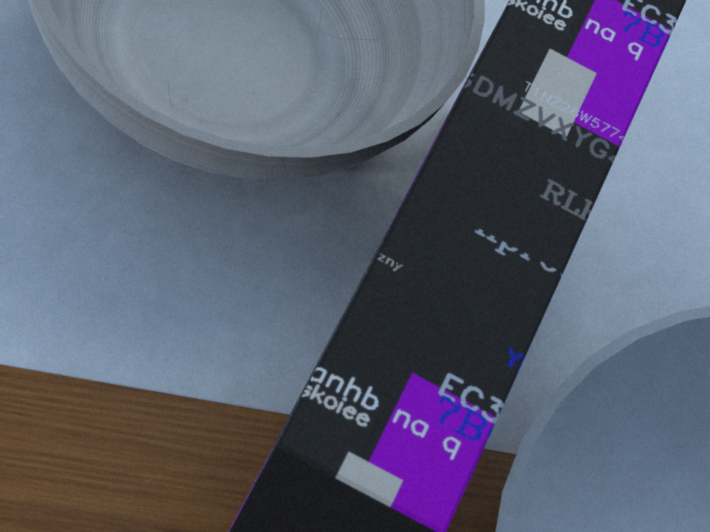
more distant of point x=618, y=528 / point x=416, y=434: point x=618, y=528
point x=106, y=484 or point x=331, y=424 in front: point x=331, y=424
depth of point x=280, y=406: 54.0 cm
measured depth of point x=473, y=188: 47.4 cm
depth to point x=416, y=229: 46.4 cm
